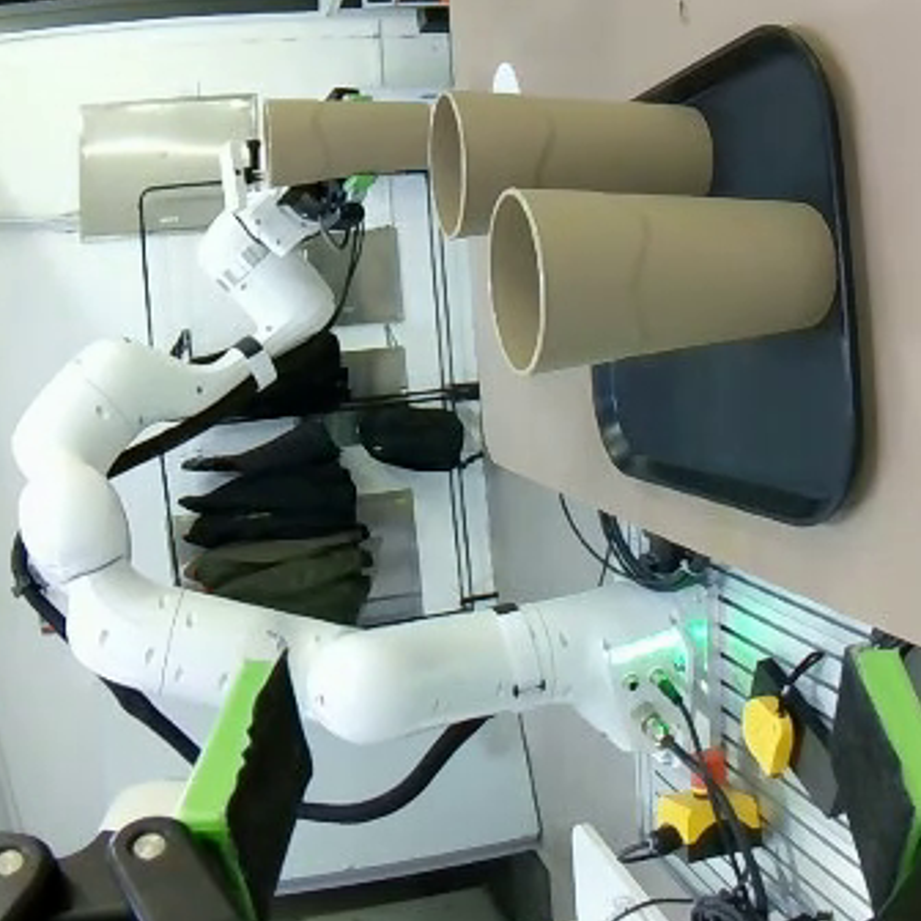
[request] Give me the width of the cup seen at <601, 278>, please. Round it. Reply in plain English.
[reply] 7 cm
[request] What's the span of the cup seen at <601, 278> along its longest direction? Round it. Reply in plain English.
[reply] Approximately 17 cm.
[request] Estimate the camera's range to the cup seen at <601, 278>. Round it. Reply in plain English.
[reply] Close to 43 cm.
